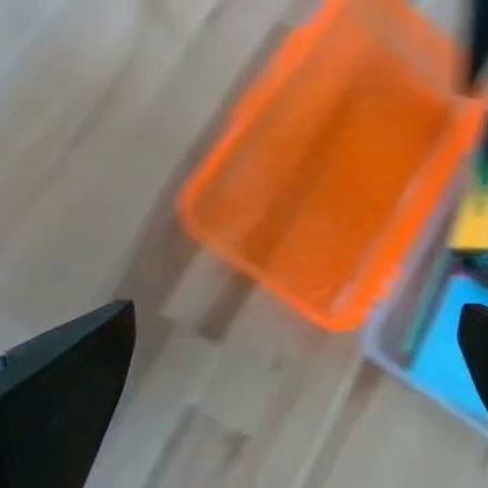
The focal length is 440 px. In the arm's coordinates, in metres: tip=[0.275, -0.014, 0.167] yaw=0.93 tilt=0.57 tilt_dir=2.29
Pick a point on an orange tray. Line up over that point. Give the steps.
Orange tray: pixel (311, 194)
Going straight down, the gripper lands at: (247, 334)
Error right in the image ≈ 0.043 m
Error up in the image ≈ 0.096 m
Image right, in the arm's axes = (cos(yaw), sin(yaw)) = (cos(0.93), sin(0.93)) = (0.598, 0.802)
Image up, in the arm's axes = (-sin(yaw), cos(yaw)) = (-0.802, 0.598)
Move = error right × image right + error up × image up = 0.043 × (0.598, 0.802) + 0.096 × (-0.802, 0.598) = (-0.051, 0.092) m
Target = tip + move = (0.275, -0.014) + (-0.051, 0.092) = (0.224, 0.078) m
Distance to move = √((-0.051)² + 0.092²) = 0.105 m
Lined up before moving (within 0.02 m)? 0.105 ≥ 0.02, so no
